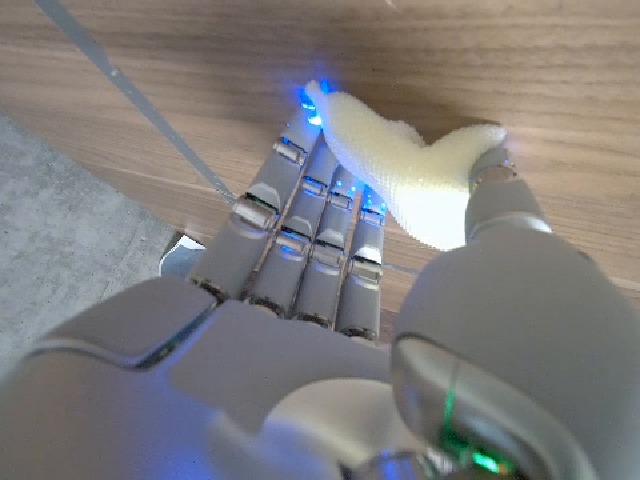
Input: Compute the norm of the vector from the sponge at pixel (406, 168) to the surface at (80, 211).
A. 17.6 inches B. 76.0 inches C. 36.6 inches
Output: A
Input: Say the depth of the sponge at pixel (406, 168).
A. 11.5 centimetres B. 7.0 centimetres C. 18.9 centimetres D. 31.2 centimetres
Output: A
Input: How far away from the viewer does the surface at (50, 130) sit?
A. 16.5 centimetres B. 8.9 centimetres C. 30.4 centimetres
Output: C
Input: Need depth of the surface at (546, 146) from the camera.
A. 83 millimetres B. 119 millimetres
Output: B
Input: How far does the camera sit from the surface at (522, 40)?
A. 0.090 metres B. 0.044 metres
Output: A
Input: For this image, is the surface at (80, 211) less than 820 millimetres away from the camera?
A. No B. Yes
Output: B
